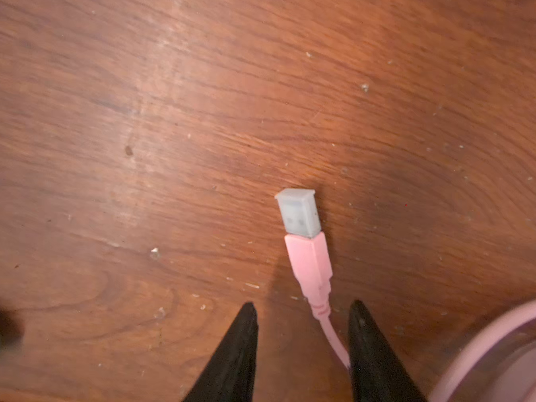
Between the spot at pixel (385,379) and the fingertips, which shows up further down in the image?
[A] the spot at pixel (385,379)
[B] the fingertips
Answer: [A]
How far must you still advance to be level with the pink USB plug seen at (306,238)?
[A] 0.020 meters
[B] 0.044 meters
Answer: [A]
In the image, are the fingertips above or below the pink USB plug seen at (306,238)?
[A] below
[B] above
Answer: [A]
